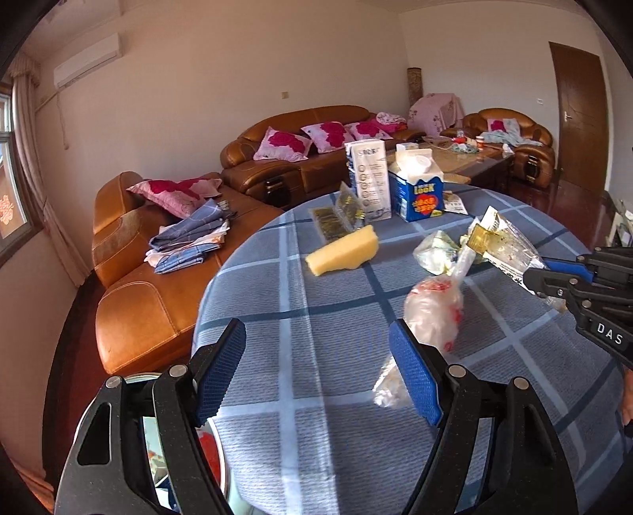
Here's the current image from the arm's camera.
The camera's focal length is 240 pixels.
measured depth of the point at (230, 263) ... 339 millimeters
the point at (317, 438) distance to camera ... 130 millimeters
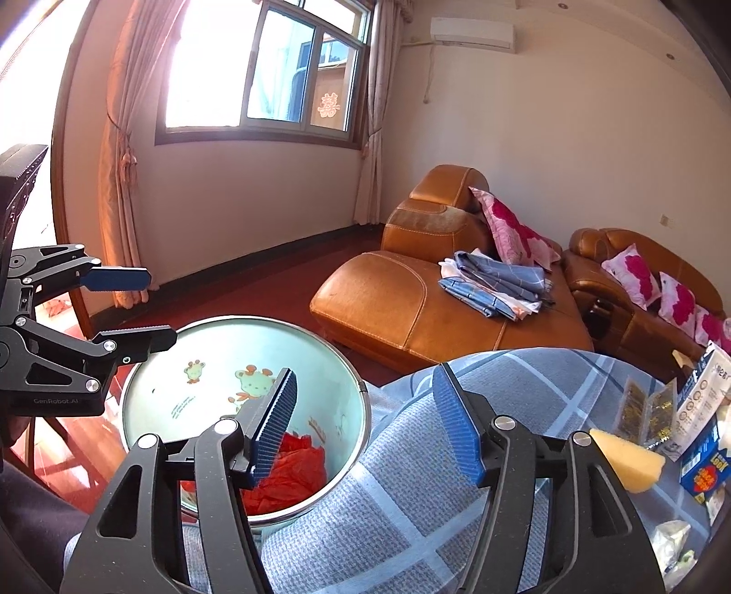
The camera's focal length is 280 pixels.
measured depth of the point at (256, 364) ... 312 millimeters
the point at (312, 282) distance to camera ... 1746 millimeters
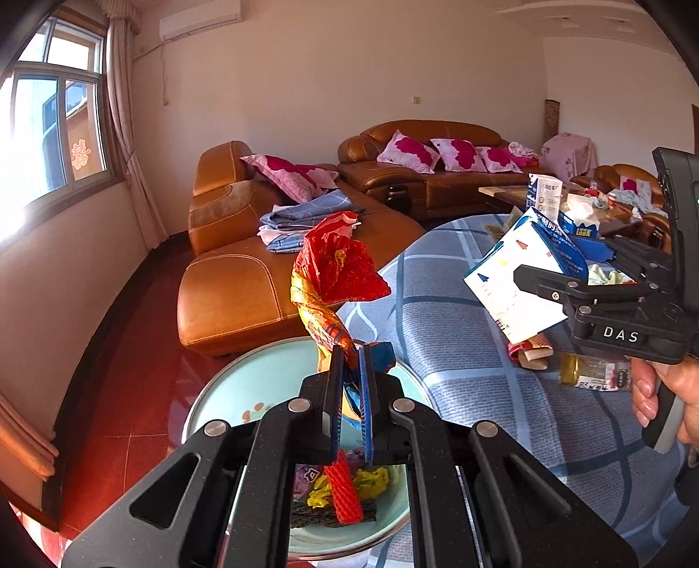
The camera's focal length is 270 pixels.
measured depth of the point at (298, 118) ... 2115 millimeters
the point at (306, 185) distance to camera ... 1403 millimeters
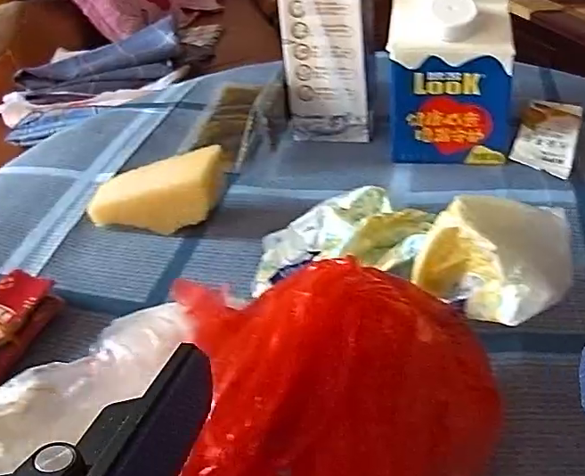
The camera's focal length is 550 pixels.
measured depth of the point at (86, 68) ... 1002 millimeters
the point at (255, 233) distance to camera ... 286 millimeters
